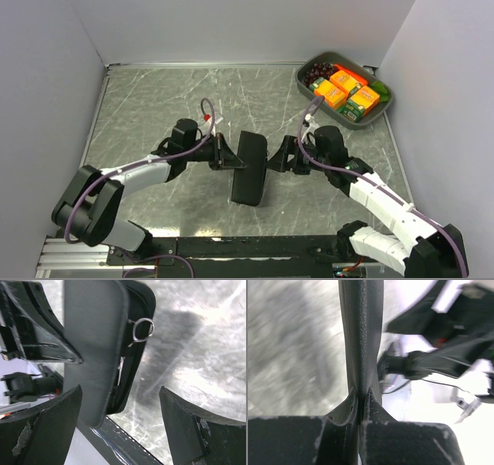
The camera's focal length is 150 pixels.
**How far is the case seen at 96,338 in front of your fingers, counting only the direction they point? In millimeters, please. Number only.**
61

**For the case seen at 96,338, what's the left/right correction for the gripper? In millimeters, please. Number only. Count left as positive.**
29

